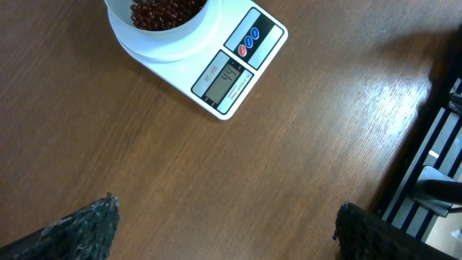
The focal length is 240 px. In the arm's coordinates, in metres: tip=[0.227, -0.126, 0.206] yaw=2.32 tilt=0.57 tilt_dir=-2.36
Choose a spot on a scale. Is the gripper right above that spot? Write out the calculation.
Scale: pixel (211, 61)
Going straight down, the gripper lands at: (234, 175)
Offset right in the picture ~ -0.030 m
Offset up in the picture ~ 0.147 m
Picture right, in the arm's axes = (cos(yaw), sin(yaw)) = (cos(2.32), sin(2.32)) = (-0.681, 0.732)
Picture up, in the arm's axes = (-sin(yaw), cos(yaw)) = (-0.732, -0.681)
Move = offset right * picture right + offset up * picture up = -0.030 * (-0.681, 0.732) + 0.147 * (-0.732, -0.681) = (-0.087, -0.122) m
New position = tip + move = (0.227, -0.126) + (-0.087, -0.122) = (0.140, -0.248) m
Distance to move = sqrt((-0.087)**2 + (-0.122)**2) = 0.150 m
Lined up (within 0.02 m)? 0.150 >= 0.02, so no
